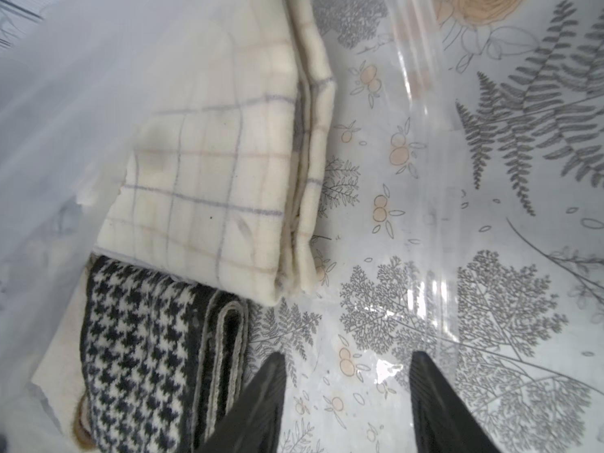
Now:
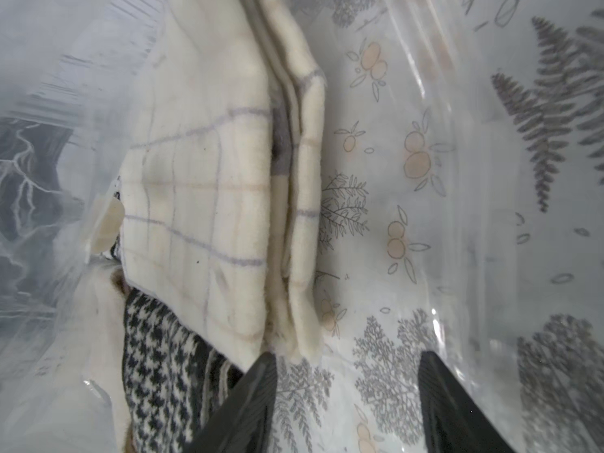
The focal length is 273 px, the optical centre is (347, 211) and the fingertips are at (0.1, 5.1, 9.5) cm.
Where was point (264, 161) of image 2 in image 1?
[290, 137]
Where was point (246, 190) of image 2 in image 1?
[273, 158]
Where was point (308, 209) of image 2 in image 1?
[317, 178]
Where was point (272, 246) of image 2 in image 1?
[287, 204]
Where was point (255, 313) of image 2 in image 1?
[273, 252]
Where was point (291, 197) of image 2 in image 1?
[300, 169]
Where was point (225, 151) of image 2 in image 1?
[249, 127]
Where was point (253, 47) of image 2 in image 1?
[291, 52]
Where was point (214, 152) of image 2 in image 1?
[234, 127]
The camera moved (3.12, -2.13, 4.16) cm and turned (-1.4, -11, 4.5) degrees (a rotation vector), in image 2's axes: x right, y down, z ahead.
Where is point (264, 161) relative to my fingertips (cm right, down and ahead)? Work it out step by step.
Match in image 1: (290, 137)
Lens distortion: small
Without the rotation = (290, 137) rotated by (1.4, 11, -4.5) degrees = (337, 134)
Parallax in x = 337 − 264 = 73 px
Pixels from centre = 337 − 347 = -10 px
Depth = (focal length × move right − pixels from centre × move ahead) ÷ parallax = (273 × 3.12 − (-10) × 4.16) ÷ 73 = (851.76 − (-41.6)) ÷ 73 = 893.36 ÷ 73 = 12.2 cm
Right of the camera = (x − centre x) × depth ÷ focal length = (264 − 347) × 12.2 ÷ 273 = -3.7 cm
Down from the camera = (y − centre y) × depth ÷ focal length = (161 − 211) × 12.2 ÷ 273 = -2.2 cm
Offset = (right, down, depth) − fingertips = (-3.7, -2.2, 12.2) − (0.1, 5.1, 9.5) = (-3.8, -7.3, 2.7) cm
Is that point where the fingertips would close? no
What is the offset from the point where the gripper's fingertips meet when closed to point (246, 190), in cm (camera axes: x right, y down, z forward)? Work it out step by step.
Match in image 1: (273, 158)
Lens distortion: small
Without the rotation = (273, 158) rotated by (1.4, 11, -4.5) degrees = (323, 157)
Parallax in x = 323 − 246 = 77 px
Pixels from centre = 323 − 347 = -24 px
Depth = (focal length × move right − pixels from centre × move ahead) ÷ parallax = (273 × 3.12 − (-24) × 4.16) ÷ 77 = (851.76 − (-99.84)) ÷ 77 = 951.6 ÷ 77 = 12.4 cm
Right of the camera = (x − centre x) × depth ÷ focal length = (246 − 347) × 12.4 ÷ 273 = -4.6 cm
Down from the camera = (y − centre y) × depth ÷ focal length = (190 − 211) × 12.4 ÷ 273 = -1.0 cm
Offset = (right, down, depth) − fingertips = (-4.6, -1.0, 12.4) − (0.1, 5.1, 9.5) = (-4.7, -6.1, 2.9) cm
Is that point where the fingertips would close? no
